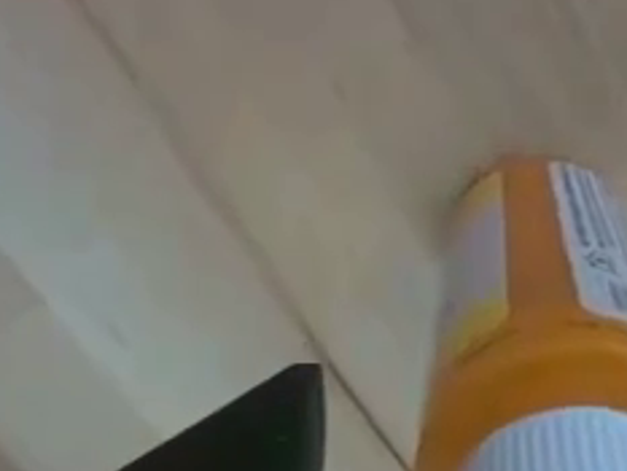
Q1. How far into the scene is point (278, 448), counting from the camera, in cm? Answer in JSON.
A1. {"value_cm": 8.7}

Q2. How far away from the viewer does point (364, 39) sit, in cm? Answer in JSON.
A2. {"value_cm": 15.4}

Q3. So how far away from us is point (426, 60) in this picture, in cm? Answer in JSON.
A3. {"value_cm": 15.4}

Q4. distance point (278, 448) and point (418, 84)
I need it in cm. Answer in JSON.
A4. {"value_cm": 8.6}

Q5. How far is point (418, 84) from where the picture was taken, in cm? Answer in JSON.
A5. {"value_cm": 15.5}

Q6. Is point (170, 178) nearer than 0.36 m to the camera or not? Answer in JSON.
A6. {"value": true}

